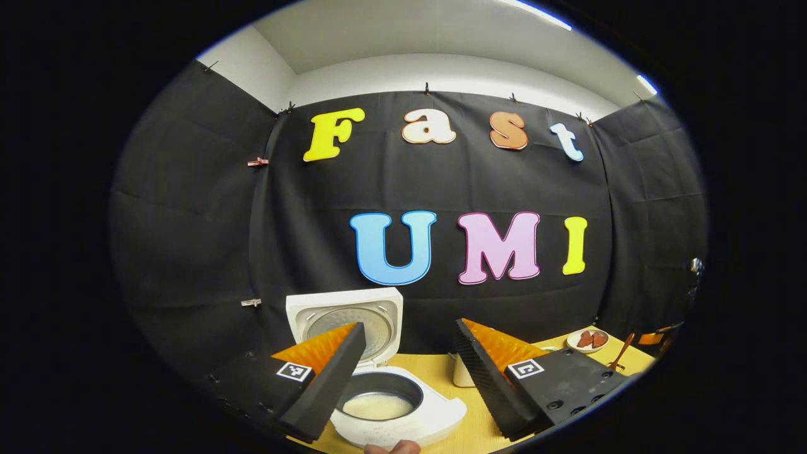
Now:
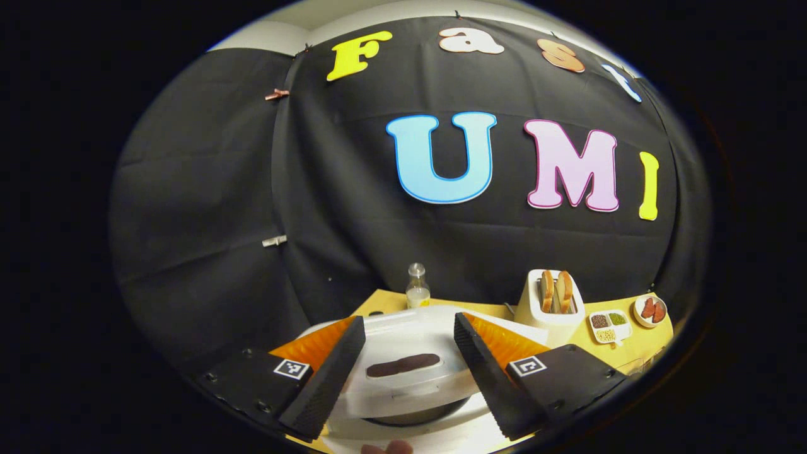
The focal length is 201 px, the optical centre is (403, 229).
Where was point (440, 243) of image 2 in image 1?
hidden
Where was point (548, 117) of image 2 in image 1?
[479, 209]
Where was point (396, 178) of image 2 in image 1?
[356, 266]
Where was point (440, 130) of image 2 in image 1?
[392, 227]
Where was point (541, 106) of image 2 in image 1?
[474, 198]
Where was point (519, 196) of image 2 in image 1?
[452, 277]
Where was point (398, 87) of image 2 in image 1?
[362, 184]
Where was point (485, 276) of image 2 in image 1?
[429, 336]
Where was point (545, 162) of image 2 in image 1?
[472, 249]
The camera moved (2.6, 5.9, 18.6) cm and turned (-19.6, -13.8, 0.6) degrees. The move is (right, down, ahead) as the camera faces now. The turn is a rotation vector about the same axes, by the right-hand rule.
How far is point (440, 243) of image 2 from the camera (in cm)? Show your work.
In image 1: hidden, so can't triangulate
Depth by eye ≈ 60.9 cm
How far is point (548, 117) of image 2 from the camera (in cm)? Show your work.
In image 1: (479, 209)
Lens distortion: too large to triangulate
Depth by eye ≈ 38.9 cm
